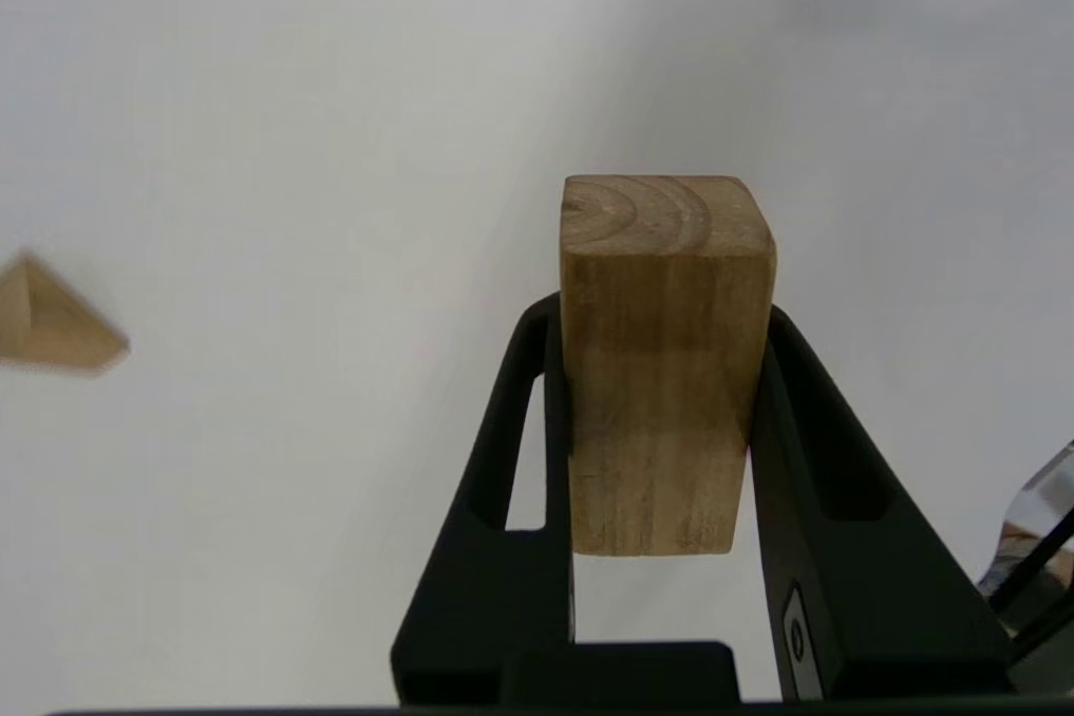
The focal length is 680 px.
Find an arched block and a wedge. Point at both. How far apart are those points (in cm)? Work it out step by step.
Arched block: pixel (661, 358), depth ≈ 10.4 cm
Wedge: pixel (48, 321), depth ≈ 24.6 cm
Gap across the image ≈ 21.2 cm
Depth gap = 24.6 − 10.4 = 14.2 cm
Distance = √(gap across the image² + depth gap²) = √(21.2² + 14.2²) = 25.5 cm
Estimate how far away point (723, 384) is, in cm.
10.7
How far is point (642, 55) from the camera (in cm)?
20.6
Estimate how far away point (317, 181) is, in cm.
23.0
